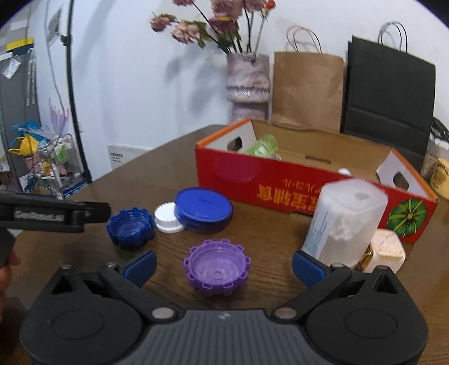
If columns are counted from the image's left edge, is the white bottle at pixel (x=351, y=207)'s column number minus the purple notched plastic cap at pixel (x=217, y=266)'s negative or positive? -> positive
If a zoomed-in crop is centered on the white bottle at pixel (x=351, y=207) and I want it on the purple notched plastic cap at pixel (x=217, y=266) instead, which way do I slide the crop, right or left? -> left
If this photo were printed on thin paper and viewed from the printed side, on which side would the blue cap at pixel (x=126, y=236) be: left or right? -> left
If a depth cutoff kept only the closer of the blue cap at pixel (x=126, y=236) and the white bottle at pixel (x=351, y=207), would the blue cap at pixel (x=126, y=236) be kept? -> no
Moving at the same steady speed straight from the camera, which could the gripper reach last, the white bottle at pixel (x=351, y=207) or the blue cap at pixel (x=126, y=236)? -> the blue cap
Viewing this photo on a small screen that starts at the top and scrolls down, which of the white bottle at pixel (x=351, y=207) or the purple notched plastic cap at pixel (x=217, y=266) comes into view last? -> the purple notched plastic cap
